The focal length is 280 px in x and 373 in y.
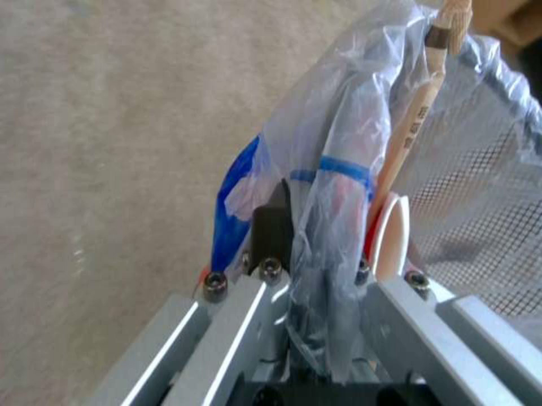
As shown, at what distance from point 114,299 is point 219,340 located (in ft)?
1.266

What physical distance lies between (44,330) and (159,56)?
0.368 metres

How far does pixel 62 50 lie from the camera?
1.387 ft

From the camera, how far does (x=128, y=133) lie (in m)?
0.444

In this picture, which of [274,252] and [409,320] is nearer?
[409,320]

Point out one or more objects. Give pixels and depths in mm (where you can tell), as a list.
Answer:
- bag [333,186]
- wooden stick [412,135]: 134 mm

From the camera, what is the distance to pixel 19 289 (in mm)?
340

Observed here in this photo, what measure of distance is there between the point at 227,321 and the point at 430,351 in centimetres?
5.1

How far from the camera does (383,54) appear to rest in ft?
0.333

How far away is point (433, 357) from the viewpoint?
0.064 meters

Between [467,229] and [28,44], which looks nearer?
[467,229]

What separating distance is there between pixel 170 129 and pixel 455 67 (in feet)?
1.442

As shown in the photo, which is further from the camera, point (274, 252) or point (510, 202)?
point (510, 202)

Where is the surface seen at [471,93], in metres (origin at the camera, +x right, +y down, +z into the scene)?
(0.104, -0.043, 0.143)

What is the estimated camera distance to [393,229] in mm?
150

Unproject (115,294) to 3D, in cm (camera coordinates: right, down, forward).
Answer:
(-22.2, 9.7, 38.8)

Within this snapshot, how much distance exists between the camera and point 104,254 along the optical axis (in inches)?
15.42

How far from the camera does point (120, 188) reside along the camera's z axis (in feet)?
1.381
